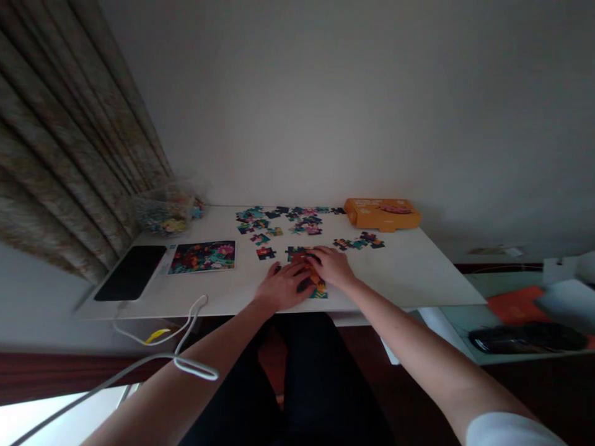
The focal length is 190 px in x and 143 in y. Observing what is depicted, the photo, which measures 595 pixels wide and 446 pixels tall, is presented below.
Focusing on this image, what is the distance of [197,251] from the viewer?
20.29 inches

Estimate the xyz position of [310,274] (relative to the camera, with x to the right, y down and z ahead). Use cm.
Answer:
(3.3, 17.2, 48.7)

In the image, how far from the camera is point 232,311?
1.268 ft

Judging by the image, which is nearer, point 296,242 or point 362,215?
point 296,242

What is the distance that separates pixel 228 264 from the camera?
49.1 cm

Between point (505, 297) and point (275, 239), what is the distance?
883 millimetres

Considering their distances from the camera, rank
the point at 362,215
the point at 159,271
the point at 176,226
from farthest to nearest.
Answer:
the point at 362,215 → the point at 176,226 → the point at 159,271

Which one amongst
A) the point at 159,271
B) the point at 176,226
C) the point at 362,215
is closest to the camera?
the point at 159,271

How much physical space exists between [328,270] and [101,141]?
0.604 metres

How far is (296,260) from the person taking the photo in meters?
0.518

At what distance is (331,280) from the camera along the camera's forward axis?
0.437 m

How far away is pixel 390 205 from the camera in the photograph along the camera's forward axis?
2.259 ft

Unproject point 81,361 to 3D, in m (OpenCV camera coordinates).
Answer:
(-0.509, 0.435, 0.433)

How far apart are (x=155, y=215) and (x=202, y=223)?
138 mm

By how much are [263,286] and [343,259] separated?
0.704 feet

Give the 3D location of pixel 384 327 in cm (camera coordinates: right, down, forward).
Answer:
(14.7, 23.6, 33.1)

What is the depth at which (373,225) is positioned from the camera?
0.651 m

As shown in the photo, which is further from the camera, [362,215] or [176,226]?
[362,215]

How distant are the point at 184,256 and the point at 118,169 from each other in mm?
316

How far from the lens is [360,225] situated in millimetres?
648

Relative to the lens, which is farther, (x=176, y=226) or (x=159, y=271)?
(x=176, y=226)

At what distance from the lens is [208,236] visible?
563 mm

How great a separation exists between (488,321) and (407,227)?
20.50 inches
